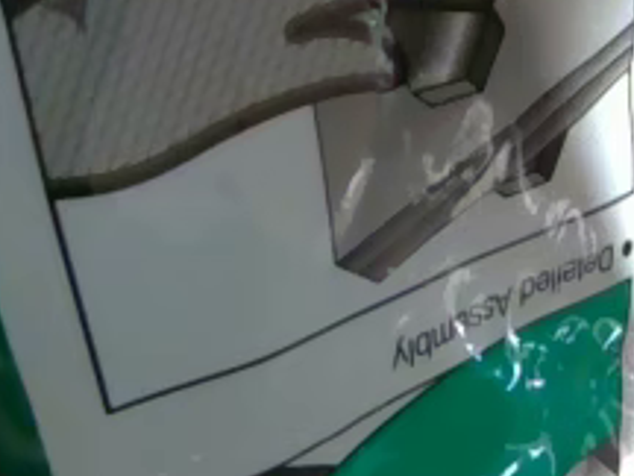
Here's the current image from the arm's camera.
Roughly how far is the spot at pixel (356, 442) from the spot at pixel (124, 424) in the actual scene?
Roughly 2.1 cm

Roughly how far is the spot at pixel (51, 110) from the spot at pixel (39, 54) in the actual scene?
Roughly 0.4 cm

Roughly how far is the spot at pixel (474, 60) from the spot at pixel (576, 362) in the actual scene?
Roughly 3.4 cm

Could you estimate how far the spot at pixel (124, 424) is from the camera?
Roughly 7.2 cm

